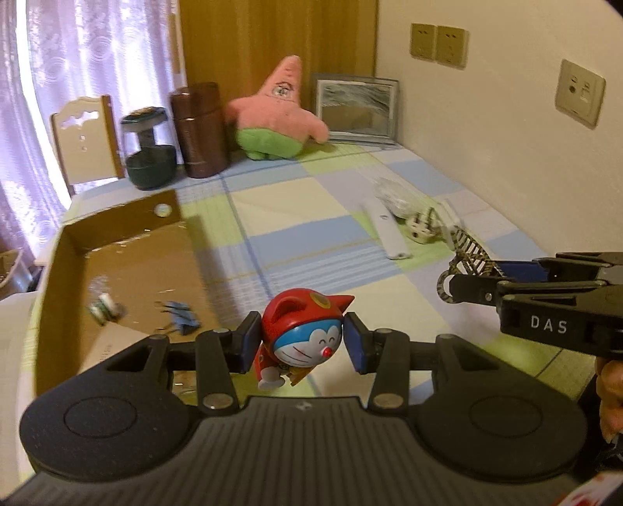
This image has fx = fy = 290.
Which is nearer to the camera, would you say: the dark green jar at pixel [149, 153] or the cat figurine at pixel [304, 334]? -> The cat figurine is nearer.
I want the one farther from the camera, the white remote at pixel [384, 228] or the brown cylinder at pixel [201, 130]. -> The farther one is the brown cylinder.
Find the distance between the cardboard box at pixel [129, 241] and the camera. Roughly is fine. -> Looks like 0.42 m.
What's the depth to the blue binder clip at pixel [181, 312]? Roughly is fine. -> Roughly 0.31 m.
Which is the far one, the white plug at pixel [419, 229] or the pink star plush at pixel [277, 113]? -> The pink star plush is further away.
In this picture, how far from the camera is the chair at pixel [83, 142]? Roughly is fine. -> Roughly 0.93 m from the viewpoint.
